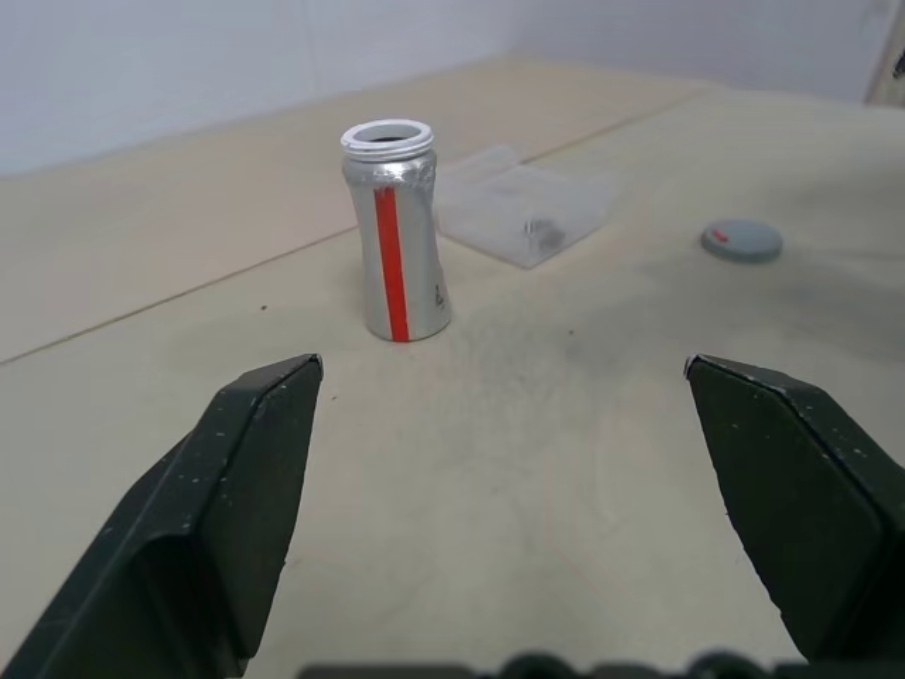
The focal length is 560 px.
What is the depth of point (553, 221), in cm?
39.6
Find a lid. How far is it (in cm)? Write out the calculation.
Location: (743, 236)
Opposite edges: (700, 237), (782, 244)
Size in pixels = √((782 − 700)² + (244 − 237)²) = 82 px
Physical size ≈ 5.0 cm
Depth = focal length × physical size / size in pixels = 560 × 5.0 / 82 = 34.1 cm
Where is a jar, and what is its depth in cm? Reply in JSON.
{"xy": [395, 234], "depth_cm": 26.8}
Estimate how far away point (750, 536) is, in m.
0.08
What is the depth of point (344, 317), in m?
0.32
